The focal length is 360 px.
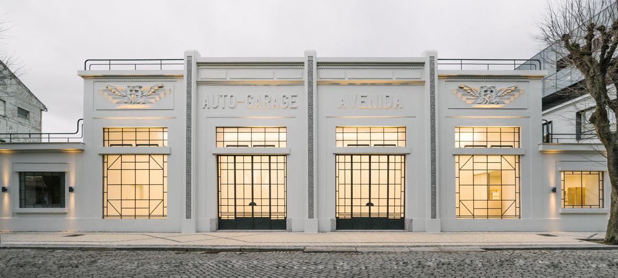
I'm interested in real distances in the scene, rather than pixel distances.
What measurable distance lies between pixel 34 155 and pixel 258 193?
28.2ft

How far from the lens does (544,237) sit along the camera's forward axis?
12109 millimetres

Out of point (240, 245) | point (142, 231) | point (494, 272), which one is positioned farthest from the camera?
point (142, 231)

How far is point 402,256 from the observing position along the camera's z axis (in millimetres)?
9492

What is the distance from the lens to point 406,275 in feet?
25.0

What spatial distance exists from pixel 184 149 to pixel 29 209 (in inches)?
249

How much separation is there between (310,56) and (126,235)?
9.09 metres

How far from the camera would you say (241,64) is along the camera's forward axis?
44.4 ft

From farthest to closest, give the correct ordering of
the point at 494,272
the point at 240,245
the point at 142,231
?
the point at 142,231 > the point at 240,245 > the point at 494,272

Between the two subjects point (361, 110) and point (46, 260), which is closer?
point (46, 260)

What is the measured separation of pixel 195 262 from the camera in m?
8.92

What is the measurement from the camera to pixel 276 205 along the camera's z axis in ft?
44.6

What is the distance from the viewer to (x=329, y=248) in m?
10.4

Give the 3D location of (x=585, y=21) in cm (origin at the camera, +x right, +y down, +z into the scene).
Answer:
(844, -359, 1102)

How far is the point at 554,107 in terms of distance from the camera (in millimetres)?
18250

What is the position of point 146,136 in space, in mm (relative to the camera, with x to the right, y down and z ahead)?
(-6193, -100, 13789)

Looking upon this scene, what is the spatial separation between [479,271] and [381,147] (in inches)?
242

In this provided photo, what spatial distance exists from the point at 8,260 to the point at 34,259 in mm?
590

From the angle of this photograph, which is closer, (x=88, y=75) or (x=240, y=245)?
(x=240, y=245)

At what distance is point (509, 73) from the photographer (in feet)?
44.4

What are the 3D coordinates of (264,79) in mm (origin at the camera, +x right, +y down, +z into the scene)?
(-1669, -2239, 13555)

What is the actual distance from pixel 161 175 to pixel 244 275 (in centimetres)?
747

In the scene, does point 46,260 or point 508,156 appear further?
point 508,156
